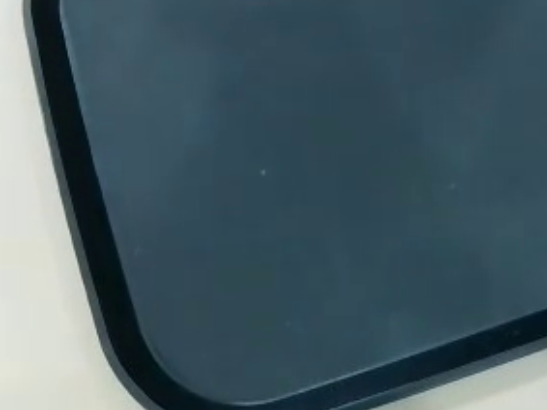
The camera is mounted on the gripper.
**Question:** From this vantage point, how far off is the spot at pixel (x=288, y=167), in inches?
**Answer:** about 11.3 in

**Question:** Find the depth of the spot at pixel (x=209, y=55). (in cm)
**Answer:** about 30.1 cm

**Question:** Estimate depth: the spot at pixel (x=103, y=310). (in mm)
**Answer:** about 273 mm

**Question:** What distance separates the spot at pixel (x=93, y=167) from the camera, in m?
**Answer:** about 0.297 m

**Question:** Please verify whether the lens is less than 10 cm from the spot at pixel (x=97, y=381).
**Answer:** no

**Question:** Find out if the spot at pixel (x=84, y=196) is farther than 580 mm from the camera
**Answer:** no

